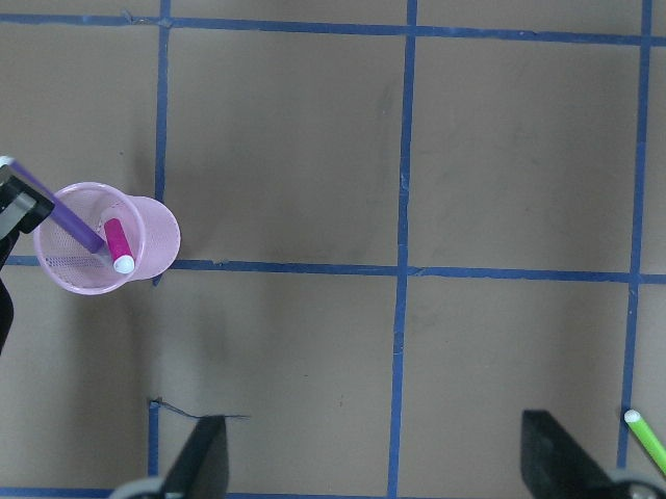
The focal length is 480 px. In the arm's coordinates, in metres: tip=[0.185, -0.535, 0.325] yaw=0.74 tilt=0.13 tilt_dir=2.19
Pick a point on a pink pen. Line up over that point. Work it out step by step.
Pink pen: pixel (119, 246)
Spot straight below the gripper: (343, 313)
Gap right in the picture ≈ -0.180 m
Gap up in the picture ≈ 0.070 m
Picture right, in the arm's axes = (cos(yaw), sin(yaw)) = (cos(0.74), sin(0.74)) = (0.738, 0.674)
Picture up, in the arm's axes = (-sin(yaw), cos(yaw)) = (-0.674, 0.738)
Move = gap right × picture right + gap up × picture up = -0.180 × (0.738, 0.674) + 0.070 × (-0.674, 0.738) = (-0.180, -0.070) m
Goal = tip + move = (0.185, -0.535) + (-0.180, -0.070) = (0.005, -0.605) m
Length of the move = √((-0.180)² + (-0.070)²) = 0.193 m
Lined up before the move (within 0.02 m)? 0.193 ≥ 0.02, so no
